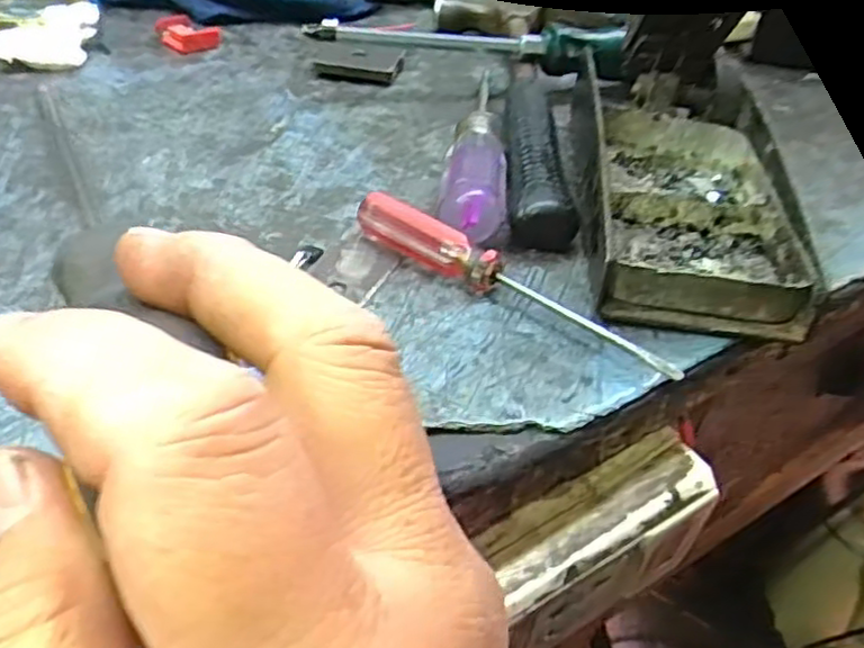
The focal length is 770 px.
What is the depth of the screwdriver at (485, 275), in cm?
24.7
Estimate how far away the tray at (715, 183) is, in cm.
29.2
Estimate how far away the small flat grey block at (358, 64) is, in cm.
39.8
